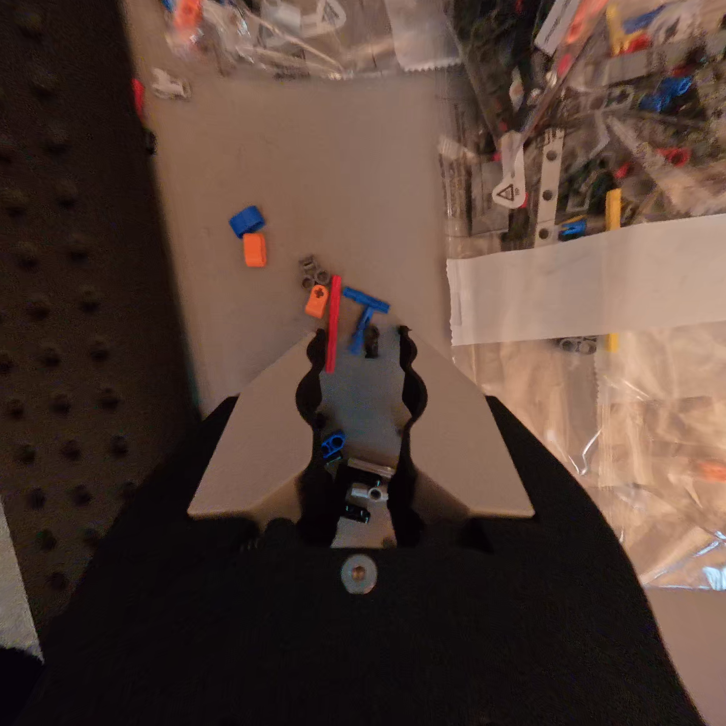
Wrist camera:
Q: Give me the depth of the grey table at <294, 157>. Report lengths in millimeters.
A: ~146mm
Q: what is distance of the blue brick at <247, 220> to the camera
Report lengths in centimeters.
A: ~14.3cm
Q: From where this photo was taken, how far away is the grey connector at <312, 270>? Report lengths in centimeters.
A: ~15.1cm
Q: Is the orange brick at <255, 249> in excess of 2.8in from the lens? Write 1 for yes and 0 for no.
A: 1
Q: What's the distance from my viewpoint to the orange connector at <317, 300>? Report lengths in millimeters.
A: ~146mm
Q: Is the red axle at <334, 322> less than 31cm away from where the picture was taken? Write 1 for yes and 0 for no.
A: 1
